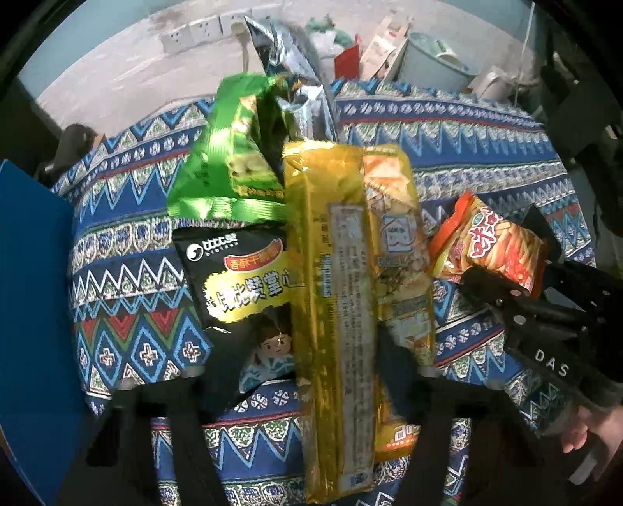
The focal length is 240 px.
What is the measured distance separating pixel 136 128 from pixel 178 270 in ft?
0.502

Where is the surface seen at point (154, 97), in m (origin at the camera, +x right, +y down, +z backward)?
(-0.515, -0.544, -0.521)

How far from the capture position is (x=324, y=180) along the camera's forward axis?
94 millimetres

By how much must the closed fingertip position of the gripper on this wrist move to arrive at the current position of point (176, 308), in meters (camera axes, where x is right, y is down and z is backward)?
(-0.089, -0.004, -0.010)

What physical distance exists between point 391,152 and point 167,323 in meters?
0.186

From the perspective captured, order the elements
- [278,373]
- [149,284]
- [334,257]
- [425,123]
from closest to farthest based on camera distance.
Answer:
1. [334,257]
2. [278,373]
3. [149,284]
4. [425,123]

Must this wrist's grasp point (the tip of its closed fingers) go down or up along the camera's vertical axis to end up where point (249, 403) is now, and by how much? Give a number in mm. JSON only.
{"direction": "down", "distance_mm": 58}

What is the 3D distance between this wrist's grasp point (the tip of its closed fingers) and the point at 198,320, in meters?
0.074

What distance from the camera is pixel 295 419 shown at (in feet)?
0.439

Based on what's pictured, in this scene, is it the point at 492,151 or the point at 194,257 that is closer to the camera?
the point at 194,257

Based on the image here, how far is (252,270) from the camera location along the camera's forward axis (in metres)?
0.125

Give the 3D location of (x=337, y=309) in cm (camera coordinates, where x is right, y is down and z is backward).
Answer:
(1.1, 1.8, -9.0)

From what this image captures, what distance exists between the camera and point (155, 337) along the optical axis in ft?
0.434

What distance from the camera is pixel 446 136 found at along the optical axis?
0.182 metres

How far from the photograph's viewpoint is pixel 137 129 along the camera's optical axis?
155 millimetres

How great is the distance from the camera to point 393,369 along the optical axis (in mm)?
75

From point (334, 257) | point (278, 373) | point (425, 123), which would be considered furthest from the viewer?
point (425, 123)

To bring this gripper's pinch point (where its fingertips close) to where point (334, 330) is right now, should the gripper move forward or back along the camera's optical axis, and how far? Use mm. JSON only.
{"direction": "back", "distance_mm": 40}

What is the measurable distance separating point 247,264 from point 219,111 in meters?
0.092

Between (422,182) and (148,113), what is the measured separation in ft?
2.919

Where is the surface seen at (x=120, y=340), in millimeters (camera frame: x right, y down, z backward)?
(-134, 56, -123)

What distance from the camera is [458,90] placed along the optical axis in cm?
46.9

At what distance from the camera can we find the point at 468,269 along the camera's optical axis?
13.3cm

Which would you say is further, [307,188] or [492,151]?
[492,151]

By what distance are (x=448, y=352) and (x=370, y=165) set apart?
0.481ft

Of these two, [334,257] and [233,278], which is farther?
[233,278]

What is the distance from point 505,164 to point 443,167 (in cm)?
10.9
